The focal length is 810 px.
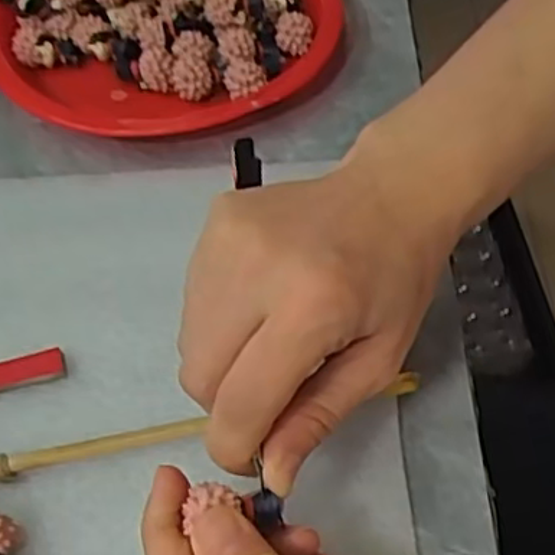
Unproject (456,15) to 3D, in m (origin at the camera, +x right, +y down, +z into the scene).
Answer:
(0.385, -0.554, 1.762)

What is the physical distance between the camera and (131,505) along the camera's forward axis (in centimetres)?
29.9

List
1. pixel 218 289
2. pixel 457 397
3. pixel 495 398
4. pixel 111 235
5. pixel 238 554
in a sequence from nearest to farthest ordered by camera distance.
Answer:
pixel 238 554
pixel 218 289
pixel 457 397
pixel 111 235
pixel 495 398

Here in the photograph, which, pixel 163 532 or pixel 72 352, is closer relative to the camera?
pixel 163 532

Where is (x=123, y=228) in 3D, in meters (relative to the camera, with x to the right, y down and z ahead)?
(-0.067, -0.021, 0.383)

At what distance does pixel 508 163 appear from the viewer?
0.286m

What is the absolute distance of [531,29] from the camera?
0.971ft

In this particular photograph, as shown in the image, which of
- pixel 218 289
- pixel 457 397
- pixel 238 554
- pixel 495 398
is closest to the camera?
pixel 238 554

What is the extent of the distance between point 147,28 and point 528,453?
13.49 inches

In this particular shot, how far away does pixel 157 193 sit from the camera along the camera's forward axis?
39.4cm

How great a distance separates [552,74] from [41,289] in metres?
0.228

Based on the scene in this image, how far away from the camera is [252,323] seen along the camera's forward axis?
243 mm

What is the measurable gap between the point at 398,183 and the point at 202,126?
0.155 m

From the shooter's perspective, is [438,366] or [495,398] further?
[495,398]

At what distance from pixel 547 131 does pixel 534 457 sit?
0.943ft

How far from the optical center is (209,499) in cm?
24.0

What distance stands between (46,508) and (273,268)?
13.5cm

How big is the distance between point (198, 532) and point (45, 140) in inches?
10.35

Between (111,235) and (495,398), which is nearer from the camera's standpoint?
(111,235)

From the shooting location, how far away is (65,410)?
0.328 meters

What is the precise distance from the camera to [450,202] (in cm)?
27.5

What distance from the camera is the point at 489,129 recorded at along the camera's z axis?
0.285 m

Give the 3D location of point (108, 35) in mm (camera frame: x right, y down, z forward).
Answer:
(-84, -123, 454)
